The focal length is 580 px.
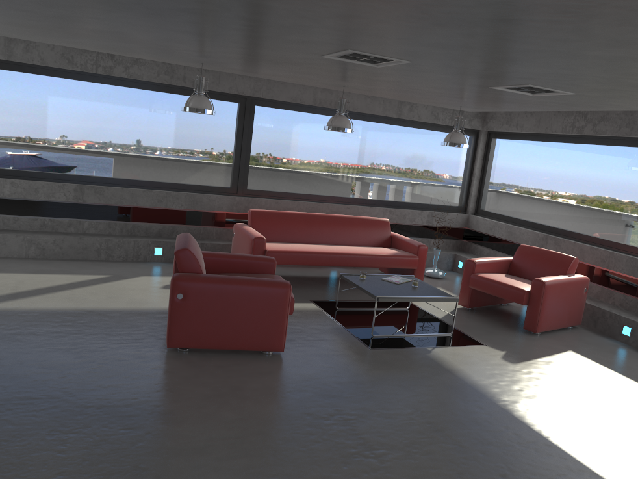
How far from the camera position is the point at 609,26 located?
2.83 m

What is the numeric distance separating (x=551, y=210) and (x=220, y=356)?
5.99m

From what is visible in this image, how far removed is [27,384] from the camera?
13.3 feet

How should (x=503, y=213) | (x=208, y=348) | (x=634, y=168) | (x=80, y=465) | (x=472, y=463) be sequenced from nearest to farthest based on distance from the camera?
(x=80, y=465) < (x=472, y=463) < (x=208, y=348) < (x=634, y=168) < (x=503, y=213)

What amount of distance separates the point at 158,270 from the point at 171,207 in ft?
3.72

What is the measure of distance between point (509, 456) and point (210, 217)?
580 centimetres

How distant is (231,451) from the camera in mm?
3524

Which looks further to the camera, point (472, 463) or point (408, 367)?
point (408, 367)

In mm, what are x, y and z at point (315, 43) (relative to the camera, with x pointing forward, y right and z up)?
(4329, -27, 1477)

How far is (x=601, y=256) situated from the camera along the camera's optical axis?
303 inches

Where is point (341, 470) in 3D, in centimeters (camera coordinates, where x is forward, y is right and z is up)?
(346, 13, -139)

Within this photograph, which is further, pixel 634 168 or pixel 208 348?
pixel 634 168

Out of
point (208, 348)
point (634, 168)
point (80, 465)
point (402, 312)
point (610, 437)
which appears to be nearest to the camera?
point (80, 465)

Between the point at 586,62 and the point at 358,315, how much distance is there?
3784 millimetres

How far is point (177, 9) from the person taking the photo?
12.1 feet

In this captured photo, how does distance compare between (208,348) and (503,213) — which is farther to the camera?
(503,213)

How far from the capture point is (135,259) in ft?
26.2

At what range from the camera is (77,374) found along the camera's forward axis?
14.1ft

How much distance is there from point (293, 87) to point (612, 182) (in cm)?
470

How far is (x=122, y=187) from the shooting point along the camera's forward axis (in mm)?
8089

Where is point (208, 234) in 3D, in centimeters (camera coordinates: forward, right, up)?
(862, -165, 8)

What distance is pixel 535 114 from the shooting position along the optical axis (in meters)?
8.94

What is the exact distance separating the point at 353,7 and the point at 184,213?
5.82 m
